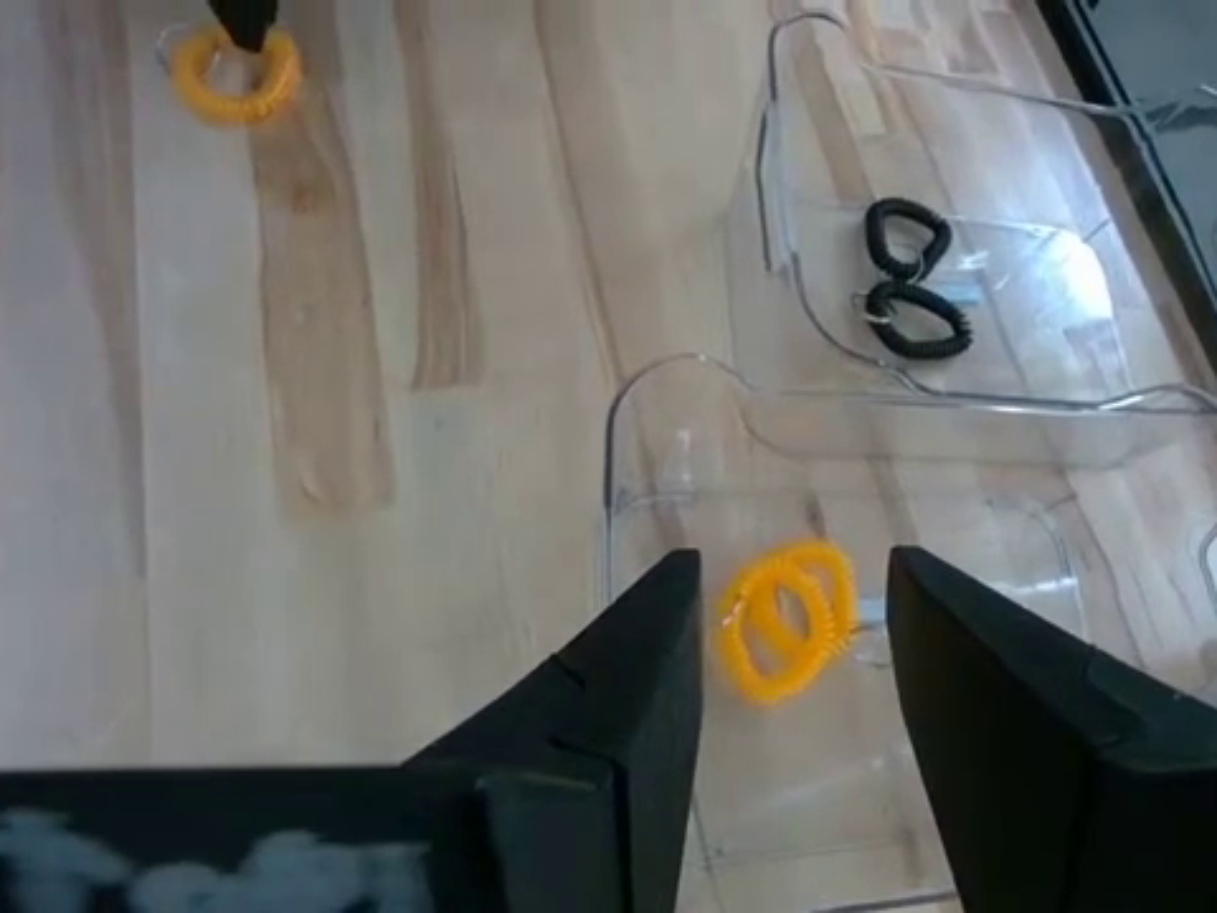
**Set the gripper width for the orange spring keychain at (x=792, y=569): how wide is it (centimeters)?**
The breadth of the orange spring keychain at (x=792, y=569) is about 5cm.

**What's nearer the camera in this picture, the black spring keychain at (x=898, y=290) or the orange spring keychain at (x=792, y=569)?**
The black spring keychain at (x=898, y=290) and the orange spring keychain at (x=792, y=569) differ in depth, and the closer of them is the orange spring keychain.

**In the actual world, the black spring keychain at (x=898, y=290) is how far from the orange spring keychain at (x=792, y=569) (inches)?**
A string stretched from the black spring keychain at (x=898, y=290) to the orange spring keychain at (x=792, y=569) would measure 7in.

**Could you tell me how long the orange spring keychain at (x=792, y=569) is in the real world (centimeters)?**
In real life, the orange spring keychain at (x=792, y=569) is about 7cm long.

